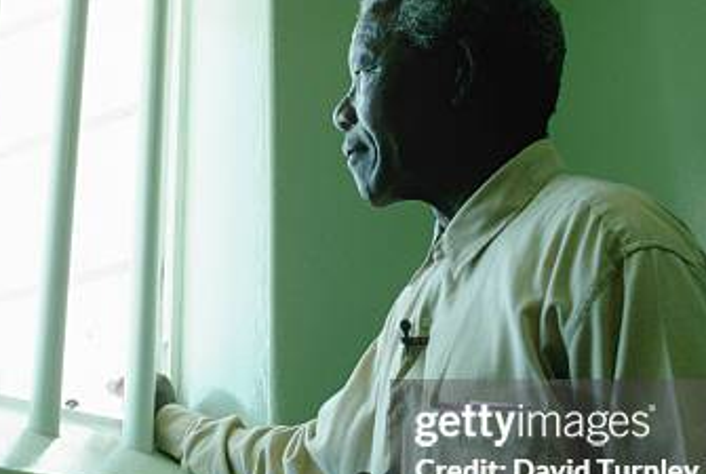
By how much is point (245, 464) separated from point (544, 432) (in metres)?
0.51

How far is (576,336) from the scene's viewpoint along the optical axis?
2.84 feet

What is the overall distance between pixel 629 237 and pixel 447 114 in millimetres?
356

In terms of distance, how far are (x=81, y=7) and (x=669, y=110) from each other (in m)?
1.01

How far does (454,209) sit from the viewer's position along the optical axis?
121 centimetres

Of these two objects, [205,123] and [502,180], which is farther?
[205,123]

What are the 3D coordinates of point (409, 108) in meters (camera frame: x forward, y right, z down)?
(1.20, 0.07, -0.15)

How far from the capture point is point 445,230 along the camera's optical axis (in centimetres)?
113

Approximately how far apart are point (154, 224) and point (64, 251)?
6.5 inches

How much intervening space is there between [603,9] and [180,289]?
100 centimetres

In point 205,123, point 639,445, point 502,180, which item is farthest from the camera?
point 205,123

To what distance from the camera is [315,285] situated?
60.6 inches

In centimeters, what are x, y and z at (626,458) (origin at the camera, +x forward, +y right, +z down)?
(82, 22, 18)

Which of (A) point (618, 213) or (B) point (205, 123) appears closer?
(A) point (618, 213)

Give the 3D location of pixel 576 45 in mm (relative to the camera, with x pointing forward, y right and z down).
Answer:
(2008, 432, -372)

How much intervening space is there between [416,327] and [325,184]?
59cm

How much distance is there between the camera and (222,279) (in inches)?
61.2

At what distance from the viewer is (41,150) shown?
5.31 feet

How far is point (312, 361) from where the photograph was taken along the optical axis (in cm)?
149

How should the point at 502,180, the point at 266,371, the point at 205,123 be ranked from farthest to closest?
the point at 205,123 → the point at 266,371 → the point at 502,180

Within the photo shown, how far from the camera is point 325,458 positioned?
1.22m

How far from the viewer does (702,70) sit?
69.2 inches
